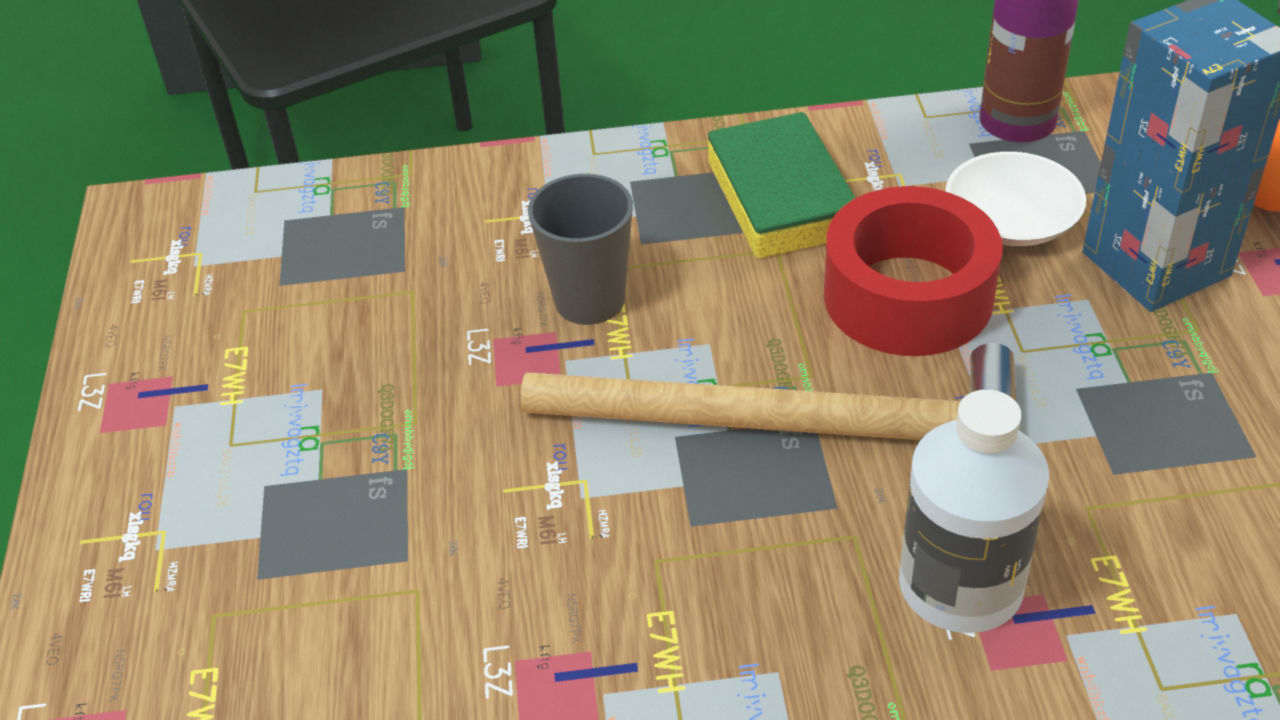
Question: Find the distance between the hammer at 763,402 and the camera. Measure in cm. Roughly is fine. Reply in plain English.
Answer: Somewhere near 91cm.

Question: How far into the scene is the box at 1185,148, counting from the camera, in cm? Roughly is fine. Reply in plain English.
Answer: That's 89cm.

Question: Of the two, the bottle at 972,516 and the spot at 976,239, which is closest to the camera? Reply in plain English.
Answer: Pretty sure it's the bottle at 972,516.

